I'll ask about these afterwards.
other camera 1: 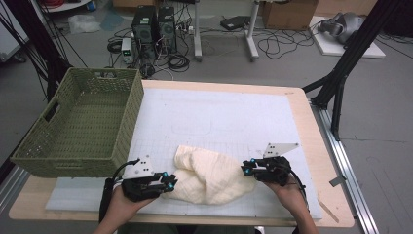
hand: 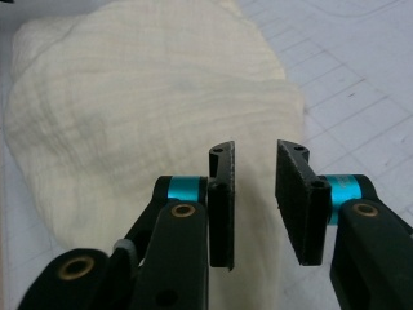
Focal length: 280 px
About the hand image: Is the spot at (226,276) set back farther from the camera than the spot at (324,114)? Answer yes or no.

no

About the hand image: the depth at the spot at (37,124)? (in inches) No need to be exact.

The spot at (37,124) lies at roughly 6 inches from the camera.

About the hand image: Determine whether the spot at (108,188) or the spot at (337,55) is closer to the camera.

Between the spot at (108,188) and the spot at (337,55), the one that comes first in depth is the spot at (108,188).

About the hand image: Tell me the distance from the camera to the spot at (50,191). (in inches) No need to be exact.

The camera is separated from the spot at (50,191) by 6 inches.

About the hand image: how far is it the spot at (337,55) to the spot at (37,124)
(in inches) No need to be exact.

The real-world distance between the spot at (337,55) and the spot at (37,124) is approximately 8 inches.

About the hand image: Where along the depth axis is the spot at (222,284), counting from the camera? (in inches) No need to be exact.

The distance between the lens and the spot at (222,284) is 4 inches.

